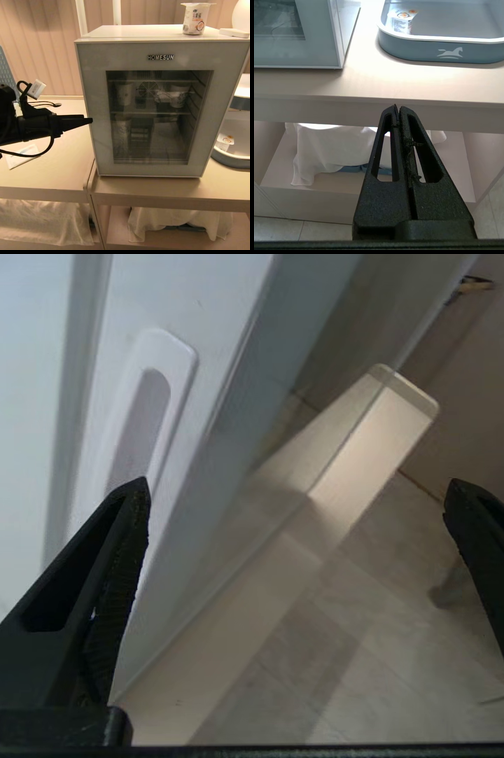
### Range to the spot at pixel (423, 372)?
[A] 0.9 meters [B] 1.9 meters
[B]

### Need to know the nearer one: the spot at pixel (426, 617) or the spot at pixel (204, 607).
[A] the spot at pixel (426, 617) [B] the spot at pixel (204, 607)
[B]

### Can you tell how far the spot at pixel (404, 665) is from the camera?
[A] 2.8 meters [B] 1.7 meters
[B]

### checking depth order, the spot at pixel (192, 455) or the spot at pixel (424, 578) nearer the camera?
[A] the spot at pixel (192, 455) [B] the spot at pixel (424, 578)
[A]

